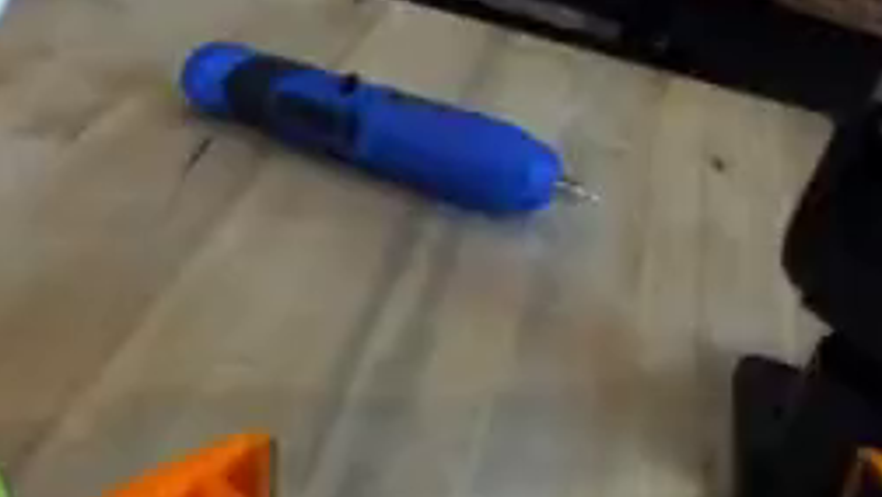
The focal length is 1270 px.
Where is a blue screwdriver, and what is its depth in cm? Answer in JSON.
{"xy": [428, 145], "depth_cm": 65.2}
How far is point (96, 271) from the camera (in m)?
0.554
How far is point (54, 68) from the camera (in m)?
0.721
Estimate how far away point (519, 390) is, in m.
0.536
